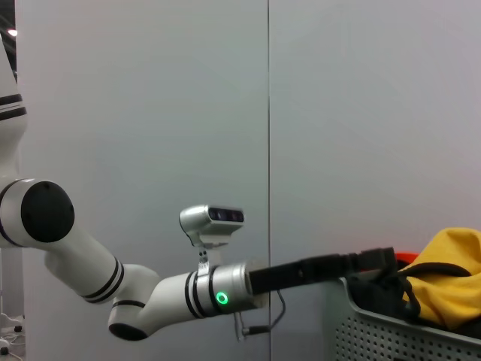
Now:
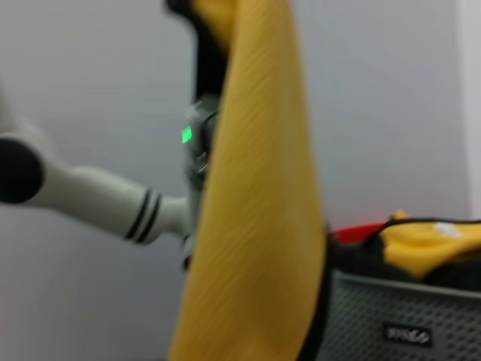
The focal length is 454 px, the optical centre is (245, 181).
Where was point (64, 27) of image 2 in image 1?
[109, 51]
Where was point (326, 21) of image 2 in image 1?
[357, 53]
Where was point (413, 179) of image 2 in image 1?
[433, 209]
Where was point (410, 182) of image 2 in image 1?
[430, 212]
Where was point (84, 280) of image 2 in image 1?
hidden
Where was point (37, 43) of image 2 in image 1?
[83, 65]
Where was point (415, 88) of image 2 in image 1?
[440, 121]
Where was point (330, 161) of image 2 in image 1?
[353, 188]
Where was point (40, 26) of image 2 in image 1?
[87, 49]
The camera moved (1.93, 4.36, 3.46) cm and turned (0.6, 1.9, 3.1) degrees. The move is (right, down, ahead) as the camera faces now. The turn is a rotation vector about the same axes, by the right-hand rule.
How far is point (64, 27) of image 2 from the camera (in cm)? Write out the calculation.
Same point in image 1: (109, 51)
Lens distortion: small
Without the rotation = (109, 51) rotated by (-0.6, -1.9, -3.1) degrees = (86, 63)
Disparity in y = 63 - 27 = 36 px
Pixels from centre = 63 - 181 = -118 px
Depth = (focal length · move down - pixels from centre · move ahead) / disparity = (454 · 4.36 - (-118) · 3.46) / 36 = (1979.44 - (-408.28)) / 36 = 2387.72 / 36 = 66.3 cm
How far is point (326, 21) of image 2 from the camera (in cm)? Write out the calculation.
Same point in image 1: (357, 53)
Lens distortion: small
Without the rotation = (357, 53) rotated by (-0.6, -1.9, -3.1) degrees = (334, 54)
Disparity in y = 54 - 21 = 33 px
Pixels from centre = 54 - 181 = -127 px
Depth = (focal length · move down - pixels from centre · move ahead) / disparity = (454 · 4.36 - (-127) · 3.46) / 33 = (1979.44 - (-439.42)) / 33 = 2418.86 / 33 = 73.3 cm
